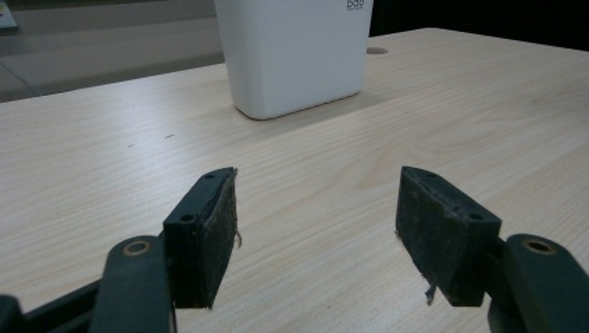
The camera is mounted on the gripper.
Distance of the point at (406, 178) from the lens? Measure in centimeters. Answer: Somewhere near 9.4 cm.
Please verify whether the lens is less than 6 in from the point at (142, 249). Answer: yep
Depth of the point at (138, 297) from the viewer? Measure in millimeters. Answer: 53 mm.
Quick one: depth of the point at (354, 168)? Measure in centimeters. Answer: It's about 22.5 cm away.
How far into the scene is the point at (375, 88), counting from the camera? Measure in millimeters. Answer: It's roughly 361 mm from the lens.
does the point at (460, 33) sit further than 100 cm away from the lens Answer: nope
